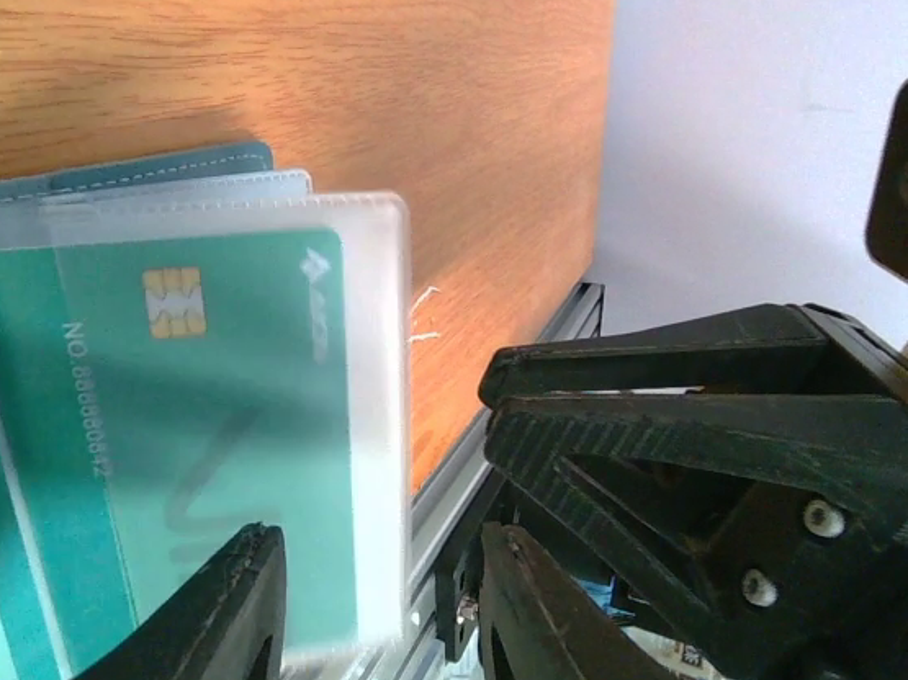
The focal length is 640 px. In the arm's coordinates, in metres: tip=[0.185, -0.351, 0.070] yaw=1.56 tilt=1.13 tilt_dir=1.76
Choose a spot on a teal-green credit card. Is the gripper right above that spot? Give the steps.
Teal-green credit card: at (172, 371)
Going straight down, the gripper lands at: (199, 503)
Gap right in the picture ≈ -0.001 m
Gap up in the picture ≈ 0.025 m
Picture right, in the arm's axes = (cos(yaw), sin(yaw)) = (cos(1.56), sin(1.56)) = (0.011, 1.000)
Picture up, in the arm's axes = (-sin(yaw), cos(yaw)) = (-1.000, 0.011)
Move = gap right × picture right + gap up × picture up = -0.001 × (0.011, 1.000) + 0.025 × (-1.000, 0.011) = (-0.025, -0.001) m
Target = tip + move = (0.185, -0.351) + (-0.025, -0.001) = (0.160, -0.352) m
Length of the move = √((-0.025)² + (-0.001)²) = 0.025 m
Lined up (within 0.02 m)? 0.025 ≥ 0.02, so no
